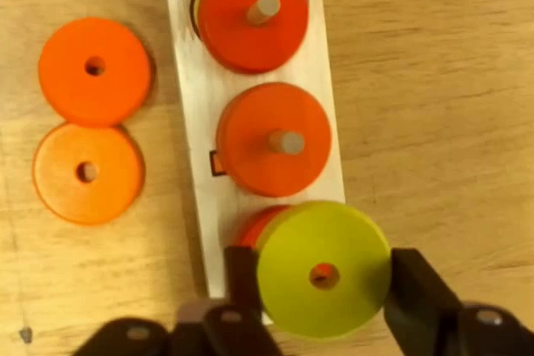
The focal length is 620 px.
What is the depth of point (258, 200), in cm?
21.0
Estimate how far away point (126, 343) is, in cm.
11.4
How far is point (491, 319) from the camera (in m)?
0.125
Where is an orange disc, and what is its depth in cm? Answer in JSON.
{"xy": [93, 59], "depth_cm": 20.9}
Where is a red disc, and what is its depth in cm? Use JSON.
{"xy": [252, 48], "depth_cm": 19.8}
